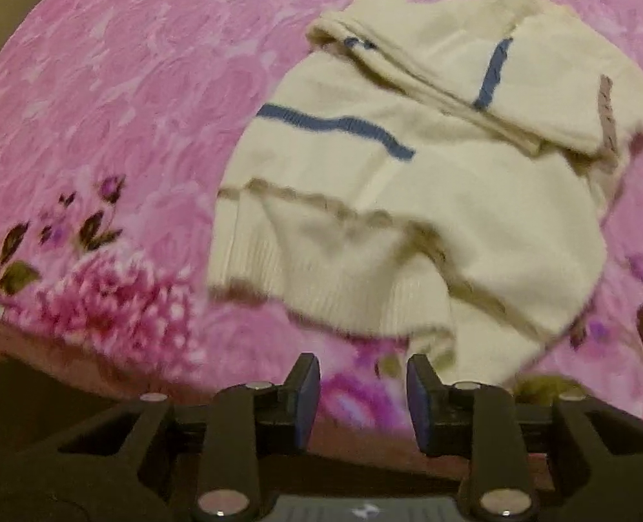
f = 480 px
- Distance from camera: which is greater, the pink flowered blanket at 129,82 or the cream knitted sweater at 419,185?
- The pink flowered blanket is further away.
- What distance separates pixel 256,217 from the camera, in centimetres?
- Depth: 48.9 cm.
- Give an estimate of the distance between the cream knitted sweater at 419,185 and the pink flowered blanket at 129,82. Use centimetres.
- Straight line: 46.7 cm.
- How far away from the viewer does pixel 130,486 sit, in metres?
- That's 0.065 m.
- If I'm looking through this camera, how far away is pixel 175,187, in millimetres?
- 542 mm.
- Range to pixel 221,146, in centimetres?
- About 55.6 cm from the camera.
